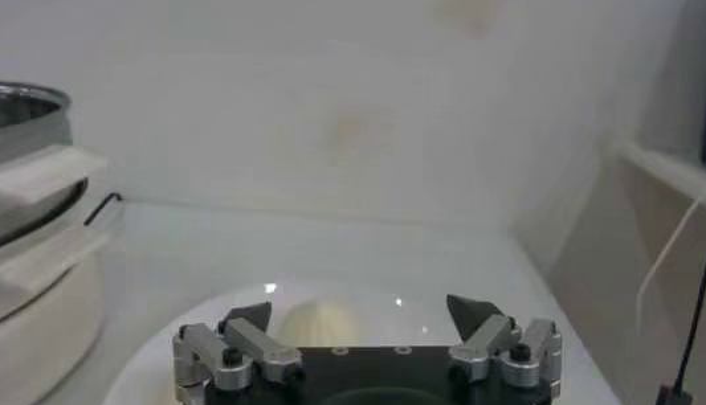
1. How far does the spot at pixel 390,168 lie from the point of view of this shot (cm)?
65.7 centimetres
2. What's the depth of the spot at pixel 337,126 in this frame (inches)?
24.8 inches
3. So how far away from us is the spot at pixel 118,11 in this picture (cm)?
56.5 centimetres
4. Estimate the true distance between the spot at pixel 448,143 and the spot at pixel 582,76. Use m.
0.201 metres
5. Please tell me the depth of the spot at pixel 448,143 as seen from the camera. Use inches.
25.3 inches
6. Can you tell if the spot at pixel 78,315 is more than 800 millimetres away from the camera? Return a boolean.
False
